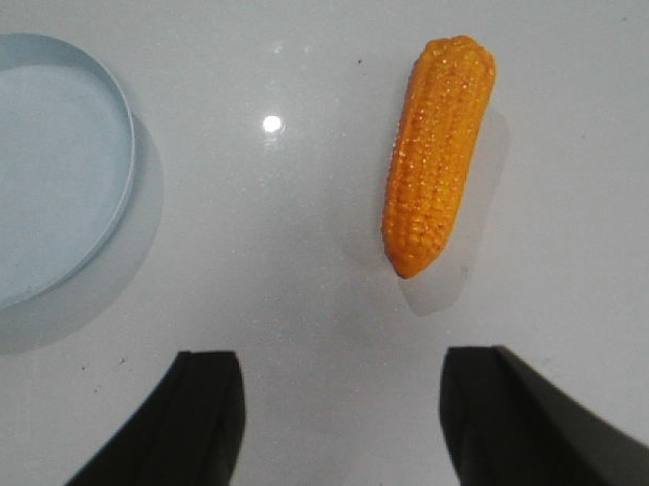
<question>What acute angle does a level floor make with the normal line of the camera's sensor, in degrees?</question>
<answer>71</answer>
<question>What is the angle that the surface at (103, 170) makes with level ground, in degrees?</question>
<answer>0</answer>
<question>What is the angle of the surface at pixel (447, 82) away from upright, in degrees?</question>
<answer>83</answer>
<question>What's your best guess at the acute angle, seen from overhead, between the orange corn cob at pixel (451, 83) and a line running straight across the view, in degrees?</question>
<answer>72</answer>
